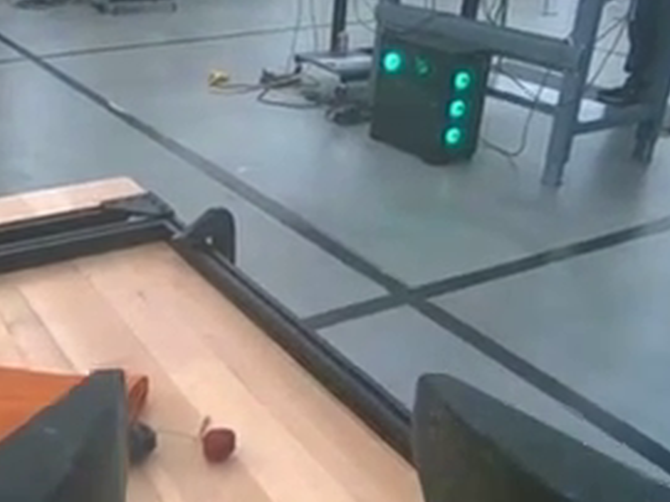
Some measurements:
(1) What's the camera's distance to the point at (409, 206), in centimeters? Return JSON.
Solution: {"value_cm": 334.7}
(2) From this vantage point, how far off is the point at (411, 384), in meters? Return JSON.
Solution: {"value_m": 2.198}
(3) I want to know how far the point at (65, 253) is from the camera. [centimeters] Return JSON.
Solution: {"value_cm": 76.7}
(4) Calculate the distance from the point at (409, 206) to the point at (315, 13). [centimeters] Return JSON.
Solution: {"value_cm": 219.3}
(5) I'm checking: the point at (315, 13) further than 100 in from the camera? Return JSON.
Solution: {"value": true}
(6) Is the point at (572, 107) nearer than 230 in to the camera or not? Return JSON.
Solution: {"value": true}
